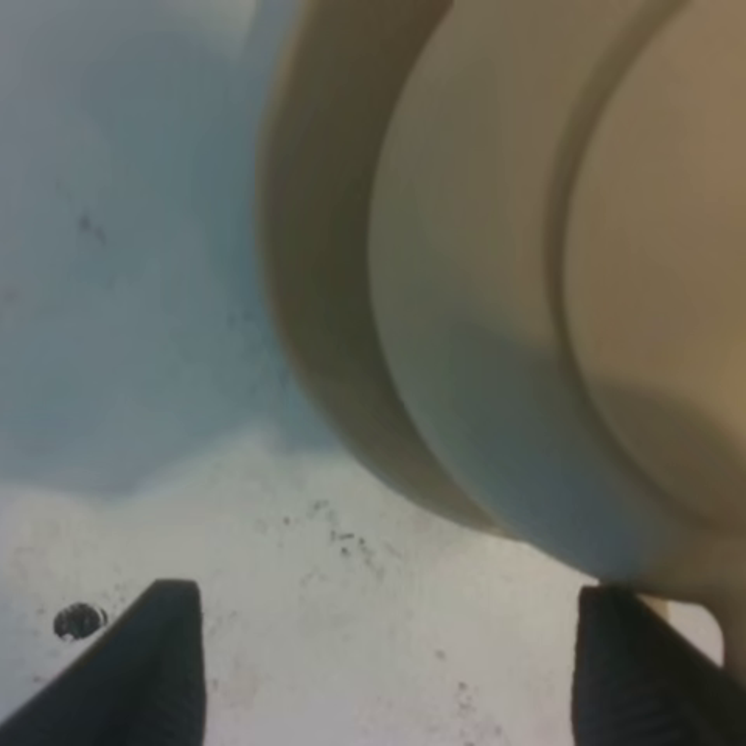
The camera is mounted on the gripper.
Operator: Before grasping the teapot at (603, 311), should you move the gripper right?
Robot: Yes
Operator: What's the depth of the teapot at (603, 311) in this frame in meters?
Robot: Roughly 0.095 m
